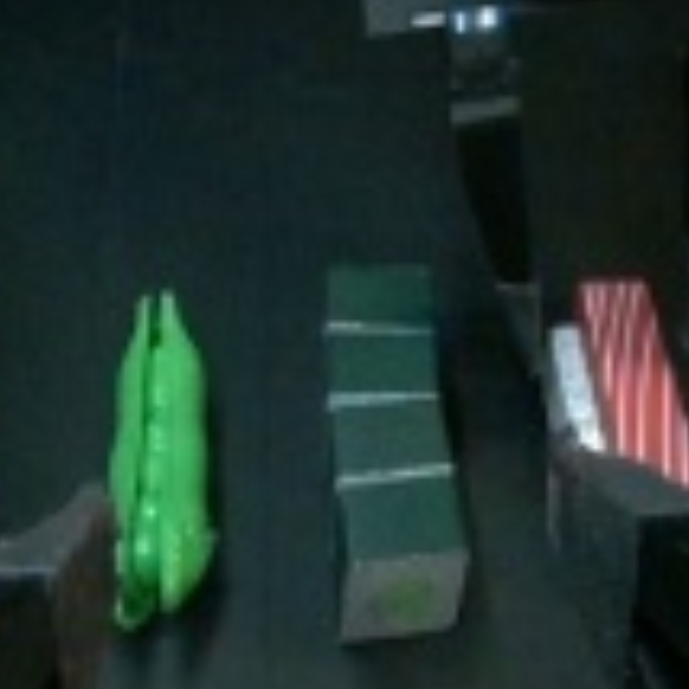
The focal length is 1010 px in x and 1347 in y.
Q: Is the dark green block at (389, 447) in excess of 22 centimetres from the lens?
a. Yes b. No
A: a
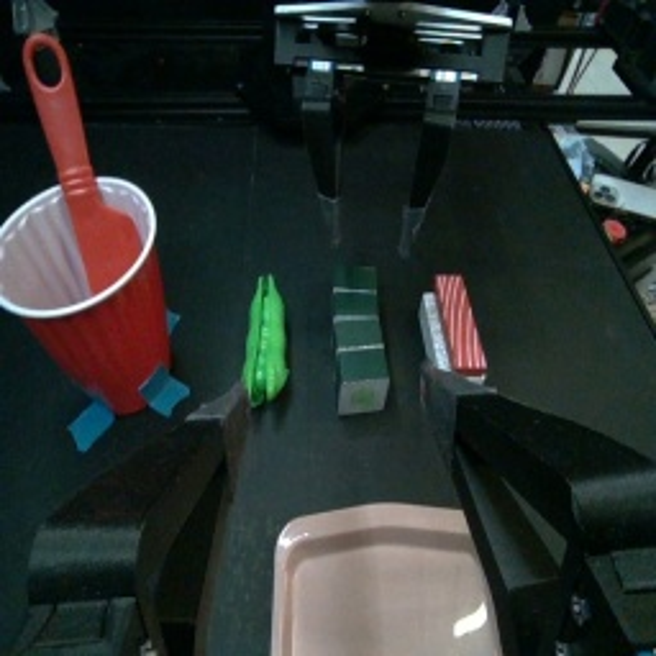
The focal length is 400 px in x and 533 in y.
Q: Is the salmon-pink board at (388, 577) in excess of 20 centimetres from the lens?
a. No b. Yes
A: b
